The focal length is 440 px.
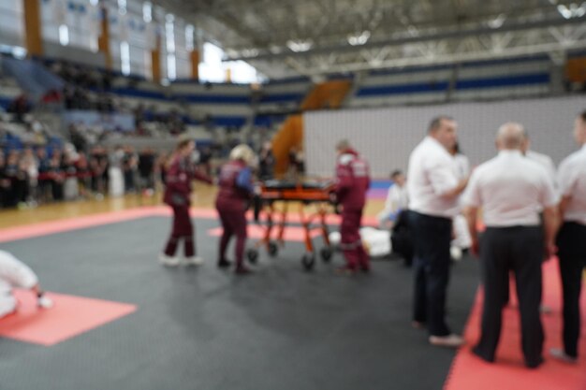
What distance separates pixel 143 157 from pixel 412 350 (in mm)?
12025

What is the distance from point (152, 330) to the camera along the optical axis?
11.2 feet

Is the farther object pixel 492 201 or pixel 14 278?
pixel 14 278

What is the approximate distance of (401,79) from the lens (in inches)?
997

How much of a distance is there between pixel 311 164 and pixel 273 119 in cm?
1018

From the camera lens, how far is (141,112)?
22156 mm

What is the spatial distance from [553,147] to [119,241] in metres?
13.3

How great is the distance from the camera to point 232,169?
4906mm

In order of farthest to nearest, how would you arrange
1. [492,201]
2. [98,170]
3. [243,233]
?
[98,170], [243,233], [492,201]

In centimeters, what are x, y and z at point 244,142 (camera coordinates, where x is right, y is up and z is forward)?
(-283, 307, 2566)

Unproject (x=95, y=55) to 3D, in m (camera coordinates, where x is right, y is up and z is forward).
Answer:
(-10.02, 7.09, 22.25)

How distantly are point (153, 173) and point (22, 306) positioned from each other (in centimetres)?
1027

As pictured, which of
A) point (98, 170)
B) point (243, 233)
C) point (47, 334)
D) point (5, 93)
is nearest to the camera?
point (47, 334)

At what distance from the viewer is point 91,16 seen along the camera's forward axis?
1279cm

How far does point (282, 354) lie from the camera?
2922 millimetres

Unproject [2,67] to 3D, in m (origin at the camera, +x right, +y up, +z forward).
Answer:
(-11.38, 4.99, 17.14)

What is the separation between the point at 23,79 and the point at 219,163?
868 centimetres

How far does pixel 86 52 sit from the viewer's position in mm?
21828

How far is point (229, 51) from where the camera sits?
64.4 feet

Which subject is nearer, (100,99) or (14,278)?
(14,278)

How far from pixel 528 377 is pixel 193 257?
3869 millimetres

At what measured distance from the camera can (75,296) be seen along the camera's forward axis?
14.0ft
